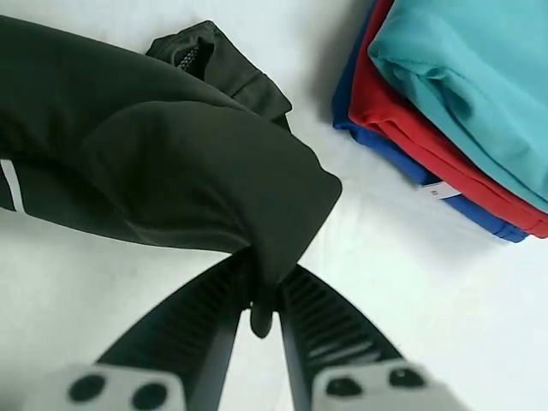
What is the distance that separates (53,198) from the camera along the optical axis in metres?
0.181

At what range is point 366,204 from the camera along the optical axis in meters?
0.245

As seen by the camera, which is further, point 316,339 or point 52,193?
point 52,193

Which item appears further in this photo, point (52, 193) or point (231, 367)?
point (231, 367)

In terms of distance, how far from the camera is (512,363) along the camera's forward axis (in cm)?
26.3

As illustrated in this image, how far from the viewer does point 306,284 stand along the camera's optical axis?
116mm

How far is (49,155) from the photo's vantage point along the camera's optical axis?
0.178 meters

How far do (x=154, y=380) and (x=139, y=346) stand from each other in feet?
0.050

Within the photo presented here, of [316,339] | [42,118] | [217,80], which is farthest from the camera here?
[217,80]

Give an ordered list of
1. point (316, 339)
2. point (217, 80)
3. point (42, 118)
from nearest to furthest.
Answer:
point (316, 339) → point (42, 118) → point (217, 80)

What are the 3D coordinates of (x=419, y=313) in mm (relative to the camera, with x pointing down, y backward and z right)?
(73, -250, 96)

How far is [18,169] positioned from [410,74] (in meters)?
0.187

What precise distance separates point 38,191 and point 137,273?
6.6cm

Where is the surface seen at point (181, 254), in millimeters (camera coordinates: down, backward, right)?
(31, -221, -50)

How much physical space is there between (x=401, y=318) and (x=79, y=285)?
0.629ft

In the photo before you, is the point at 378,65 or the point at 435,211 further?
the point at 435,211

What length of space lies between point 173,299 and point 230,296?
0.051ft

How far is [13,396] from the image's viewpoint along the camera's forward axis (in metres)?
0.202

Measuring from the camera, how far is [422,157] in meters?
0.213

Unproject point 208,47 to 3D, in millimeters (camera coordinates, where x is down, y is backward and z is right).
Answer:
(-84, -214, -33)

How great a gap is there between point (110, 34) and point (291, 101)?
109 mm

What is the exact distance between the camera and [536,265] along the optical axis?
270 mm

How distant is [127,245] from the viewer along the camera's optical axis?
216 millimetres
